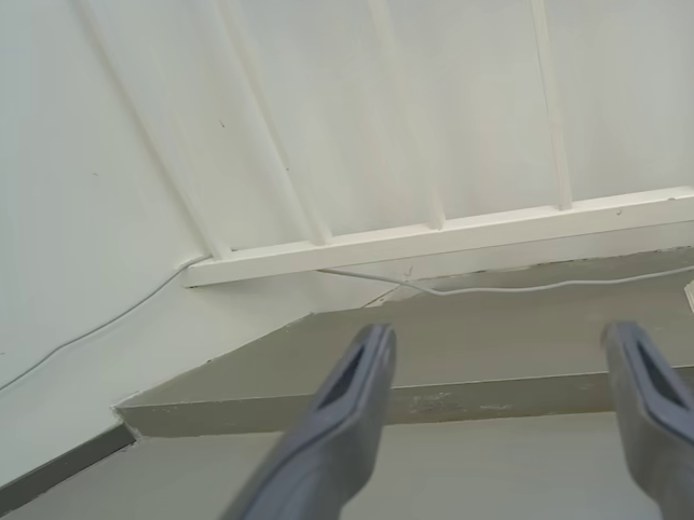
> I'd like the distance from the camera to the spot at (173,137).
[1] 90.1 cm
[2] 48.7 cm
[1]
> What's the 3D distance the spot at (426,428) to the spot at (173,137)?
[1] 33.3 cm
[2] 58.8 cm
[2]
> Is distance camera to the spot at (426,428) smaller than 30 cm?
[1] No
[2] Yes
[1]
> How far is the spot at (249,509) to the spot at (675,503)?
[1] 3.0 cm
[2] 0.8 cm
[3] 1.5 cm
[4] 5.8 cm
[4]
> The spot at (675,503) is how far from the camera?
[1] 6.4 cm
[2] 12.6 cm
[3] 3.3 cm
[1]
